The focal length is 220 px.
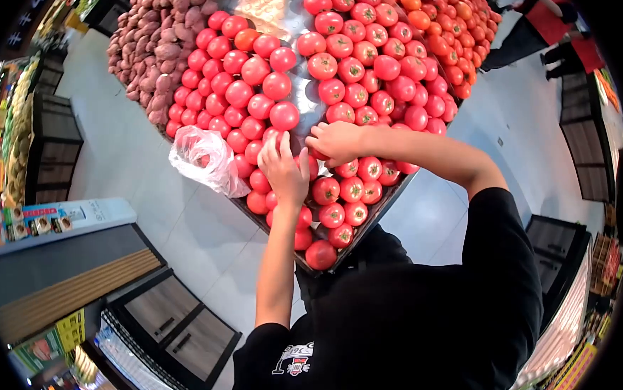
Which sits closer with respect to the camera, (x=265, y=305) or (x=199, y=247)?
(x=265, y=305)

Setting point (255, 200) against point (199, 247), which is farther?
point (199, 247)

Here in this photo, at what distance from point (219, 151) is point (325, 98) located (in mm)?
282

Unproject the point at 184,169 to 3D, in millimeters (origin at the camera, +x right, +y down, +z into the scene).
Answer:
(-359, -74, 540)

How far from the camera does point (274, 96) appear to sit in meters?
0.460

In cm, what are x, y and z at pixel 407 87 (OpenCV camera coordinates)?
(24.0, -26.5, 45.3)

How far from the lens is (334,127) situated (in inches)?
18.14

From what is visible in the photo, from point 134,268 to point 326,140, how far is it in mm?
1721

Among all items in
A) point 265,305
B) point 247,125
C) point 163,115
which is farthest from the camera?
point 163,115

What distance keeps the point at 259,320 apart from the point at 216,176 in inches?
15.09

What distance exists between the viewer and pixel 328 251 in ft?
2.014

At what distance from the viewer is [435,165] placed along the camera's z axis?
33.1 cm

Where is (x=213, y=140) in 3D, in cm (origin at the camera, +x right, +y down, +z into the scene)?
(-23.8, -13.4, 47.9)

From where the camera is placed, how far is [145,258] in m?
1.347

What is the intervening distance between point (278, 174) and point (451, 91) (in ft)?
2.034

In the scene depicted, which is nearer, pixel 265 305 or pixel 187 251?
pixel 265 305

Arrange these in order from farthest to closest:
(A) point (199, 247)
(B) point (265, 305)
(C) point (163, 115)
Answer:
(A) point (199, 247), (C) point (163, 115), (B) point (265, 305)

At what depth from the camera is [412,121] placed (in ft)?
1.646

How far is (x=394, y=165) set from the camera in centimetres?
59.4

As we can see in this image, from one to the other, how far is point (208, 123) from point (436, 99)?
0.661 m

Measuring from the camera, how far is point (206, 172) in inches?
20.42

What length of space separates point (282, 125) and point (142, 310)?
1.563 metres

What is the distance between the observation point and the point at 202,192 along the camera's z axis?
144.7 cm
